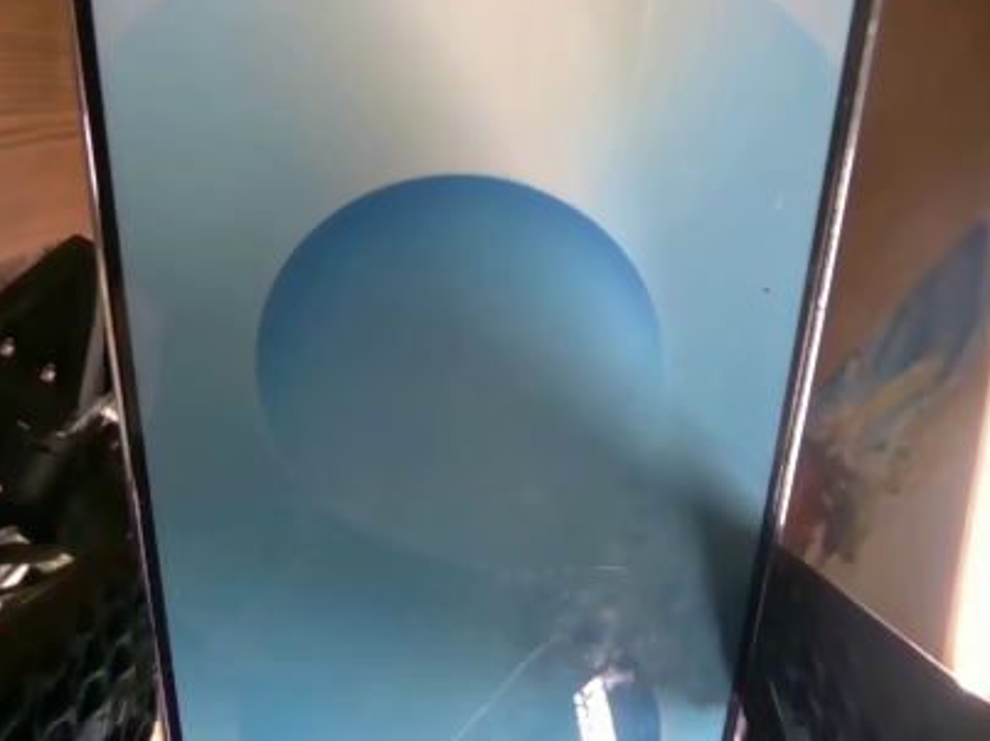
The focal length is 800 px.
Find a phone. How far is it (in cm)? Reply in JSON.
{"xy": [476, 87], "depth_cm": 7.5}
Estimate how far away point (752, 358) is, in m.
0.083
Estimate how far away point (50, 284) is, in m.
0.335
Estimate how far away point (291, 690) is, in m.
0.096
